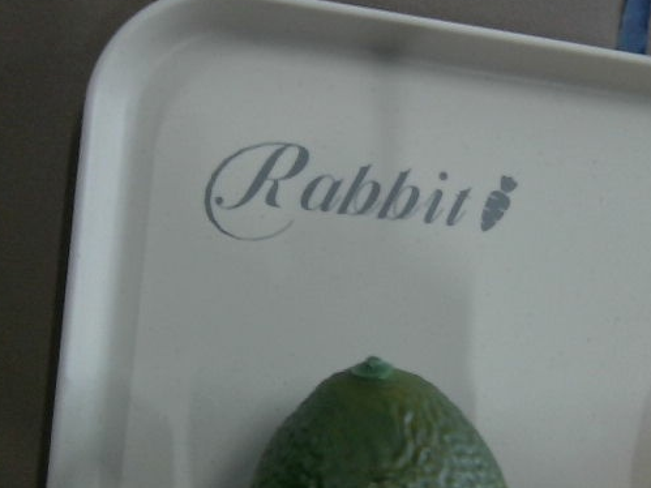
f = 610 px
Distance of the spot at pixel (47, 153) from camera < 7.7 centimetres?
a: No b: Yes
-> a
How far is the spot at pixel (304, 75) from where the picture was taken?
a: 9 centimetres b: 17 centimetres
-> b
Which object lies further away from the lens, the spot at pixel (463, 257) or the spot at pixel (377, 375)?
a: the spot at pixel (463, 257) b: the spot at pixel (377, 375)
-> a
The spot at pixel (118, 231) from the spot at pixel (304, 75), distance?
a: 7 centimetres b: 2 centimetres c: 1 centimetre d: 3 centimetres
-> a
